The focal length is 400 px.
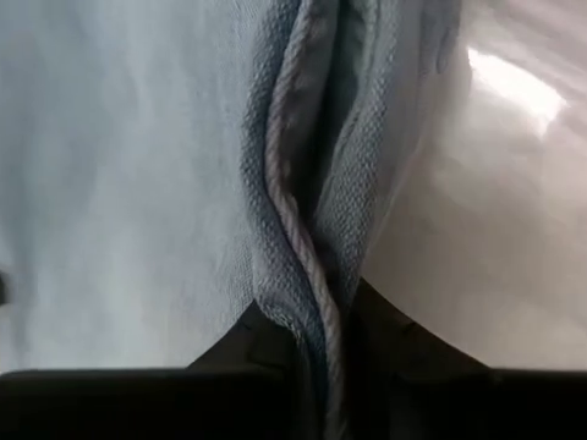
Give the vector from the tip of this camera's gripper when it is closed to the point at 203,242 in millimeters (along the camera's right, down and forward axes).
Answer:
(-48, -8, 76)

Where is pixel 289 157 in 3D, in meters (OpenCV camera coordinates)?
(-0.001, -0.014, 0.091)

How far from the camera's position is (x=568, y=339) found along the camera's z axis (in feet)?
0.492

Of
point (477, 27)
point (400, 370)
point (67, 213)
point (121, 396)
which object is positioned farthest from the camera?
point (67, 213)

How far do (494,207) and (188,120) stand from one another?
13.4 centimetres

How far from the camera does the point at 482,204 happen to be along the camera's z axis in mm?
157

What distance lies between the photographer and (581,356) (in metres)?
0.149

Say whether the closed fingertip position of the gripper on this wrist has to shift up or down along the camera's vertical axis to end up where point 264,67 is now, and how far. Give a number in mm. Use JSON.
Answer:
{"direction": "up", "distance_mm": 53}

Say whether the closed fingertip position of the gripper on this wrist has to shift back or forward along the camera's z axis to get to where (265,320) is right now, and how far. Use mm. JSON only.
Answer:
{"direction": "back", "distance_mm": 36}

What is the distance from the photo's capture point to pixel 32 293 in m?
0.243

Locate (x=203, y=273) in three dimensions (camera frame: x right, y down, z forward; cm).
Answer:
(-4.3, 2.5, 18.7)

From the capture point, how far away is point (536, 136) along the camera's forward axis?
5.80 inches

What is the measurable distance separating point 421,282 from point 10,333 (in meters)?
0.261

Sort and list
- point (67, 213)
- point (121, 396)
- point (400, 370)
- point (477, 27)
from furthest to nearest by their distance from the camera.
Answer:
point (67, 213), point (477, 27), point (400, 370), point (121, 396)

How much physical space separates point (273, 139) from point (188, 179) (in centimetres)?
10.7

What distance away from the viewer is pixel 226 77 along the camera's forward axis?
0.541 ft

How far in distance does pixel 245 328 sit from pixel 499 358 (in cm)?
13.2

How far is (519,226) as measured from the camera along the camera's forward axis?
0.153 metres

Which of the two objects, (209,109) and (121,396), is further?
(209,109)

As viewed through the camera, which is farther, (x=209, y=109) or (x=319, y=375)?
(x=209, y=109)

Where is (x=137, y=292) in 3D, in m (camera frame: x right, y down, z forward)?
(-0.085, 0.040, 0.211)

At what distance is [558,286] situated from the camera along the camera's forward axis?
0.491 ft

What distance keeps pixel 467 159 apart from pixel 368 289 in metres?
0.091

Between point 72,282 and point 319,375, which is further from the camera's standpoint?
point 72,282

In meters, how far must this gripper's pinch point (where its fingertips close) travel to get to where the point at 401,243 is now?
0.075

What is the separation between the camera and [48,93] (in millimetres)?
223
